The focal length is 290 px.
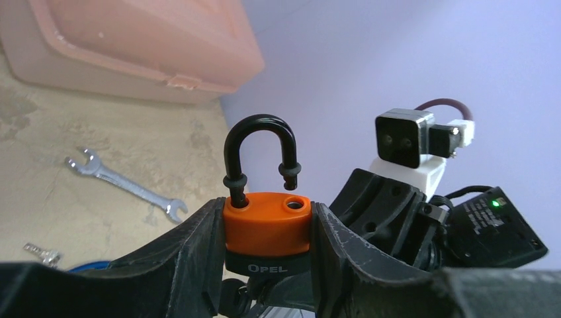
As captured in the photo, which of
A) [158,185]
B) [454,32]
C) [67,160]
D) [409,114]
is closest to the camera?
[409,114]

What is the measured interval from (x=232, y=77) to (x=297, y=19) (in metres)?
0.339

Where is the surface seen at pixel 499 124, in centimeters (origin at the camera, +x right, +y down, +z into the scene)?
(48.2, -8.3, 63.0)

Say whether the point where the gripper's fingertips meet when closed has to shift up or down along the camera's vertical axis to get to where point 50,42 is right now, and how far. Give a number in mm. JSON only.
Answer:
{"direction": "up", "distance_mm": 160}

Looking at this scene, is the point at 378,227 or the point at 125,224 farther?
the point at 125,224

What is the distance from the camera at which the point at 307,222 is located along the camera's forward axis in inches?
5.02

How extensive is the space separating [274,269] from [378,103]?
0.680 m

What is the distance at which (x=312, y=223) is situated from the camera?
126 mm

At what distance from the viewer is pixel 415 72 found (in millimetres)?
697

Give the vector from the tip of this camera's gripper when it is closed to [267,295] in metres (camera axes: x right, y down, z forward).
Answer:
(-0.002, 0.052, 0.014)

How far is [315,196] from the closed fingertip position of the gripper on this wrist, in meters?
0.654

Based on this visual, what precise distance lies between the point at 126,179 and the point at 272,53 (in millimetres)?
566

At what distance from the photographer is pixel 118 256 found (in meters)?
0.412

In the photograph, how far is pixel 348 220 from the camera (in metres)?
0.204

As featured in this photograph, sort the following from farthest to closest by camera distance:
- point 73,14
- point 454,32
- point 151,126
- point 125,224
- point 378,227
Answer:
point 454,32 > point 151,126 > point 125,224 > point 73,14 > point 378,227

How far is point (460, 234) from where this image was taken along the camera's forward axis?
236mm

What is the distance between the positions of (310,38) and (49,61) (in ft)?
2.041

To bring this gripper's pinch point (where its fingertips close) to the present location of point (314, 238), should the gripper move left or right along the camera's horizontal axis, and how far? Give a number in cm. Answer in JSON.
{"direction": "right", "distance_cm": 2.1}

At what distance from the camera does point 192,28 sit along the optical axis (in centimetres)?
42.0

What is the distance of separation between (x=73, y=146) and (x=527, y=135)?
862 millimetres

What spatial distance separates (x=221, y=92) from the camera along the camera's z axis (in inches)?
25.75

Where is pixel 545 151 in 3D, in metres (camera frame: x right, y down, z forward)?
(0.555, -0.022, 0.599)

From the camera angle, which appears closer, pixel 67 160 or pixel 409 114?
pixel 409 114

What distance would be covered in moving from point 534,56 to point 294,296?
75.4cm

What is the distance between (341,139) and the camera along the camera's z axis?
2.510 ft

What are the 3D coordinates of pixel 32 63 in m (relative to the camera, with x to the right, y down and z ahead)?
(-0.317, -0.123, 0.352)

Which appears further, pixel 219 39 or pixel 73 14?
pixel 219 39
